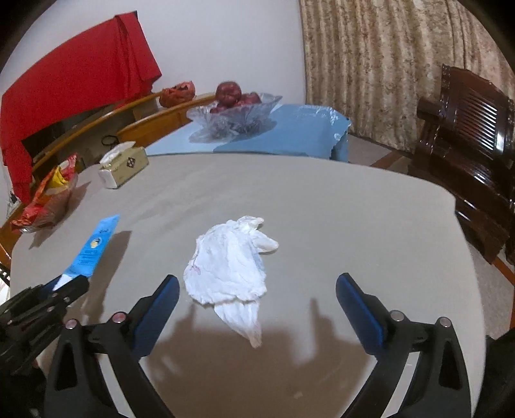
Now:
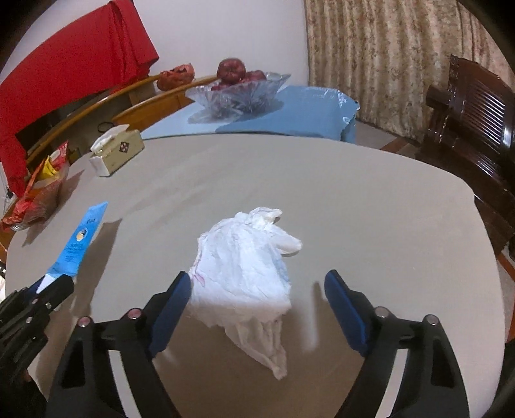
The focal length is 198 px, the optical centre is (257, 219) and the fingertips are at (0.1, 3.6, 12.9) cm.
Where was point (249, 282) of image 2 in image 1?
[233, 270]
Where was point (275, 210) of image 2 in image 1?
[257, 218]
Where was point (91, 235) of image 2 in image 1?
[105, 243]
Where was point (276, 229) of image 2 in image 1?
[258, 233]
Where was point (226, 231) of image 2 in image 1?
[218, 233]
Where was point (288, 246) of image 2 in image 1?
[266, 246]
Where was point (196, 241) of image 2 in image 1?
[195, 242]
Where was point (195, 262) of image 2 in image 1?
[194, 257]
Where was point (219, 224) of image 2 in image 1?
[212, 228]
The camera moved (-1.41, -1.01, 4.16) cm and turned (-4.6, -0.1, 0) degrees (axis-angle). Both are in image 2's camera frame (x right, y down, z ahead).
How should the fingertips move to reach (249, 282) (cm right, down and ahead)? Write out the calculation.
Match in image 1: (233, 270)
Lens distortion: small
Corrected for the turn = (233, 270) rotated by (4.6, 0.1, 0) degrees = (234, 253)
Disparity in y = 253 - 282 = -29 px
Pixels from centre = 253 - 219 = 34 px
Depth = (focal length * move down - pixels from centre * move ahead) / disparity = (198 * (-1.01) - 34 * 4.16) / (-29) = (-199.98 - 141.44) / (-29) = -341.42 / (-29) = 11.8 cm
Right of the camera = (x - centre x) * depth / focal length = (249 - 257) * 11.8 / 198 = -0.5 cm
Down from the camera = (y - centre y) * depth / focal length = (282 - 219) * 11.8 / 198 = 3.8 cm
Offset = (right, down, depth) - fingertips = (-0.5, 3.8, 11.8) - (0.1, 3.6, 12.9) = (-0.6, 0.2, -1.1) cm
Would closing now pinch that exact spot? yes
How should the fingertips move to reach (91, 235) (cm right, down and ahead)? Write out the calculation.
Match in image 1: (105, 243)
Lens distortion: too large to triangulate
Depth: about 14.4 cm
Right of the camera: about -16.5 cm
Down from the camera: about 1.6 cm
Offset = (right, down, depth) - fingertips = (-16.5, 1.6, 14.4) - (0.1, 3.6, 12.9) = (-16.6, -2.0, 1.5) cm
Would closing now pinch that exact spot? no
